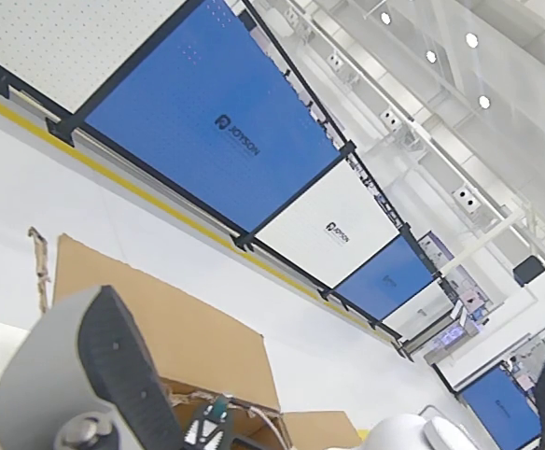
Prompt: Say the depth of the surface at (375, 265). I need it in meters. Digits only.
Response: 4.60

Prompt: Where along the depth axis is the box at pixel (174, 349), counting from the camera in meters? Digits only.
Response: 0.47

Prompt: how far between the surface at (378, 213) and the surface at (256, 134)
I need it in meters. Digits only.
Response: 1.55

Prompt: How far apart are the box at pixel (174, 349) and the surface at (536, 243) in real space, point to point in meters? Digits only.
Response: 7.78

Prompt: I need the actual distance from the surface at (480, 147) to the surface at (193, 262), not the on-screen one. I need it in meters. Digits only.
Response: 6.48

